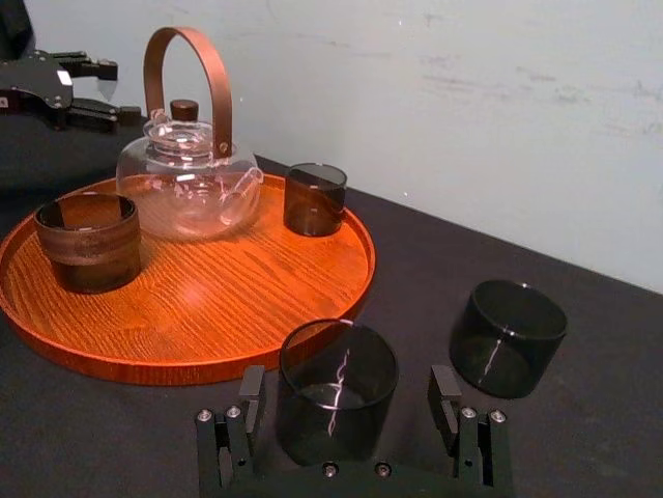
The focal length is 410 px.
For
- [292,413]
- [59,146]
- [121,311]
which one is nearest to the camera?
[292,413]

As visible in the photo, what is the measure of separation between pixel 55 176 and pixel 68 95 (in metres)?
0.183

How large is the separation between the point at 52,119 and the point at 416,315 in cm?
36.0

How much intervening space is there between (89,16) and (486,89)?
718 mm

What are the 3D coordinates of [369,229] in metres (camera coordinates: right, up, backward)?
(0.041, 0.030, -0.478)

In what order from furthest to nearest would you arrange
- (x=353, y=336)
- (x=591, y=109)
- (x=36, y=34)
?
(x=36, y=34) → (x=591, y=109) → (x=353, y=336)

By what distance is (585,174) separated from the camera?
43.1cm

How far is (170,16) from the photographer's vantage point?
25.06 inches

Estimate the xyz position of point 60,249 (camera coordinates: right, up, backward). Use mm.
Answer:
(-199, 4, -295)

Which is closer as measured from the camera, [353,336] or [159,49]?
[353,336]

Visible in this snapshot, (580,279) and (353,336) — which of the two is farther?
(580,279)

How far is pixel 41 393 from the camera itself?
249 mm

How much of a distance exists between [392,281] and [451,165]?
19.7 cm

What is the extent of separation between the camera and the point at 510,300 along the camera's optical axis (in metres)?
0.315

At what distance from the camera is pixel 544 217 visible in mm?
469

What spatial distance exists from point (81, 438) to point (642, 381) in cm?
39.2

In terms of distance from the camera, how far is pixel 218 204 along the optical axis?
1.259 ft

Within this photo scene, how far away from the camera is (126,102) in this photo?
775mm

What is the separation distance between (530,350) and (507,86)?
0.308 metres

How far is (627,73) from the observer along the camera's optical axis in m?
0.381

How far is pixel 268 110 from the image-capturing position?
0.613 meters

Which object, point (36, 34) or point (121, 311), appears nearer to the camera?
point (121, 311)

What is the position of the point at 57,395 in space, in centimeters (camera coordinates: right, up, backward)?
(-17.0, -8.6, -24.9)
